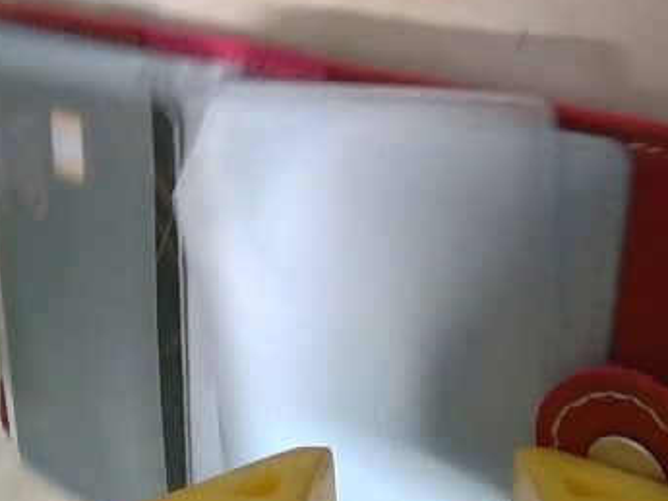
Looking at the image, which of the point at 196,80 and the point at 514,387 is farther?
the point at 196,80

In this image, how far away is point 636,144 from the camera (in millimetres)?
79

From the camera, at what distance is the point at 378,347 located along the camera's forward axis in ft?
0.345

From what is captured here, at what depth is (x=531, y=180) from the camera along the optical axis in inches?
3.38

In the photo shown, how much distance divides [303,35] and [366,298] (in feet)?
0.127

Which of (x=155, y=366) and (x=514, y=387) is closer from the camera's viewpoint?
(x=514, y=387)

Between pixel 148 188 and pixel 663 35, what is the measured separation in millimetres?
84

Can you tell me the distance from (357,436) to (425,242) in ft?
0.108

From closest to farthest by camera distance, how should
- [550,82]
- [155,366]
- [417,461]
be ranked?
[550,82] → [417,461] → [155,366]

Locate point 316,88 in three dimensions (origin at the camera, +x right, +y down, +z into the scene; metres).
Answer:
(-0.002, -0.022, 0.104)

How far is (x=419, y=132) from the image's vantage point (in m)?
0.093

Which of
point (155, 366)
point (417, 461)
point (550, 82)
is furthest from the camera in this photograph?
point (155, 366)

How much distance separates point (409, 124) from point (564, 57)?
0.81 inches

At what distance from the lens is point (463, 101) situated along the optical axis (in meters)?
0.089

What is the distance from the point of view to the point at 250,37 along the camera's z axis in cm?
11.6

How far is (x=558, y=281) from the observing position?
3.45 inches

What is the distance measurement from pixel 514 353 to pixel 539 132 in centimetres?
2.8

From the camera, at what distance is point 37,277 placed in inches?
6.18

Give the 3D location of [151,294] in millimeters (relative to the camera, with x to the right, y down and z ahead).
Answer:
(-31, 7, 135)

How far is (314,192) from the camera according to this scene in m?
0.106

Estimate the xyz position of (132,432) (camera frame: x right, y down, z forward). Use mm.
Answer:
(-37, 34, 150)

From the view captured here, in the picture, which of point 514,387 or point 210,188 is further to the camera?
point 210,188

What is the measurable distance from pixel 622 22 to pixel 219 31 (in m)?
0.066
